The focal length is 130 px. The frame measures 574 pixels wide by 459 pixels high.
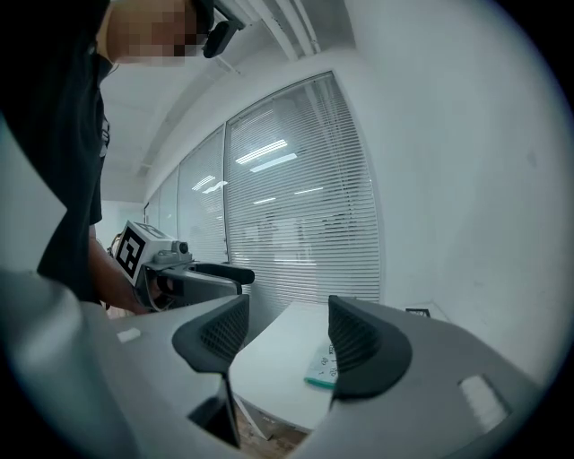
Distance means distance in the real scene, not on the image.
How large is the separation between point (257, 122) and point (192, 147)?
1149 mm

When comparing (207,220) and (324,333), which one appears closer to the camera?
(324,333)

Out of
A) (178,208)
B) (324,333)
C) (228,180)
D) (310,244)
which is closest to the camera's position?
(324,333)

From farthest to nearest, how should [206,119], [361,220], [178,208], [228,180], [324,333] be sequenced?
[178,208], [206,119], [228,180], [361,220], [324,333]

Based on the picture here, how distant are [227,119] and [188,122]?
4.156ft

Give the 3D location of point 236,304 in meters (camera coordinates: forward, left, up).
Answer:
(0.078, 0.032, -0.048)

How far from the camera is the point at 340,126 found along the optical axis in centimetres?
69.5

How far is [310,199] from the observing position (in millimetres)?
792

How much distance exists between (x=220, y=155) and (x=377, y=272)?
1.595 meters

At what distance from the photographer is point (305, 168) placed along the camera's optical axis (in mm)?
805

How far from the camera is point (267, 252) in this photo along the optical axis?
3.064 ft

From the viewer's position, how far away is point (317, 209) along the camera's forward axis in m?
0.775

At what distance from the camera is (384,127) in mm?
553

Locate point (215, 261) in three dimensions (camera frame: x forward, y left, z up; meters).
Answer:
(1.200, 0.682, -0.311)

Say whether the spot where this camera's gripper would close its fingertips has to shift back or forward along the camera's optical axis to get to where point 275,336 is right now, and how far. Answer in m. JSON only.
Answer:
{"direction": "forward", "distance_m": 0.388}

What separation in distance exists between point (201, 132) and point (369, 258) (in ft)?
7.288

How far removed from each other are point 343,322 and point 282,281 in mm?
869

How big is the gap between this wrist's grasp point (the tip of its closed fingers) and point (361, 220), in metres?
0.693

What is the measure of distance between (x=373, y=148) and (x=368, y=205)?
1.045ft

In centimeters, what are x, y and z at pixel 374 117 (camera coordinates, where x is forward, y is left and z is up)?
(57.3, -50.7, 64.5)

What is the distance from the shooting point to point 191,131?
4.984 ft

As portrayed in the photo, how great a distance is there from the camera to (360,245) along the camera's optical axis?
666mm

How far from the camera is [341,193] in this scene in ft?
2.335

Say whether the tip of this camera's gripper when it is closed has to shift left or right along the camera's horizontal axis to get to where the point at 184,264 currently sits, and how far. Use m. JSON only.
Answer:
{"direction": "left", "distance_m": 0.144}

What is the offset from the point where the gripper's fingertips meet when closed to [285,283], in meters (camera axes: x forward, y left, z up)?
(0.767, 0.001, -0.315)

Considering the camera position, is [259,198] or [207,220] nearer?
[259,198]

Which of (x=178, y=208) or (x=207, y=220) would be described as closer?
(x=207, y=220)
